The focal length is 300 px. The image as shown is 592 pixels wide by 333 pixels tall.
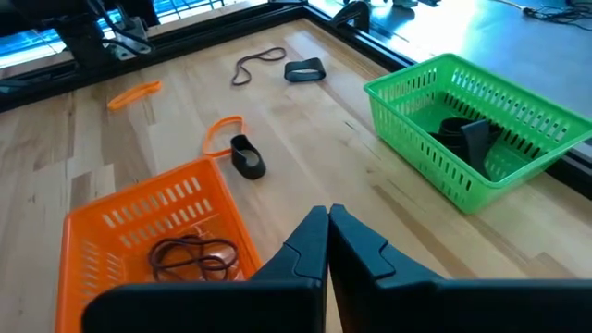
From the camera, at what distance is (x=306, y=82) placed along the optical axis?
41.1 centimetres

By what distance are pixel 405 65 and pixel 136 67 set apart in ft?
1.378

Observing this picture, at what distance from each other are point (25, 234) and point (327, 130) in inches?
12.32

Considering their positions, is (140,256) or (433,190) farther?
(433,190)

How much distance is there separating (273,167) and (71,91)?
38.8 cm

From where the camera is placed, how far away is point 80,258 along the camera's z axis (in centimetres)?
20.1

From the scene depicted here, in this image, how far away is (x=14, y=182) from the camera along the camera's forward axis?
0.332 meters

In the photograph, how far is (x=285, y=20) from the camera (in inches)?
22.04

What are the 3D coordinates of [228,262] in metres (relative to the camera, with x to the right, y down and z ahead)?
(-0.058, 0.075, 0.235)

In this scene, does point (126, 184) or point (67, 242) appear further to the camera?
point (126, 184)

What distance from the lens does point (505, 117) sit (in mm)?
280

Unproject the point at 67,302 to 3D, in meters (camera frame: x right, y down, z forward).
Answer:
(-0.135, 0.079, 0.171)

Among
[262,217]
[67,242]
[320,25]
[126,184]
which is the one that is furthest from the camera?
[320,25]

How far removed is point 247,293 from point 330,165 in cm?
27.1

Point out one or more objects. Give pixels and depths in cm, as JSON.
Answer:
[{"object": "orange basket", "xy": [148, 231], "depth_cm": 25.0}, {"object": "green basket", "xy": [476, 125], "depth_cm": 24.5}]

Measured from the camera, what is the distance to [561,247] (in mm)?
220

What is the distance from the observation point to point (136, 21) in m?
0.577

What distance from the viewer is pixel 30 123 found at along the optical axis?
16.28 inches
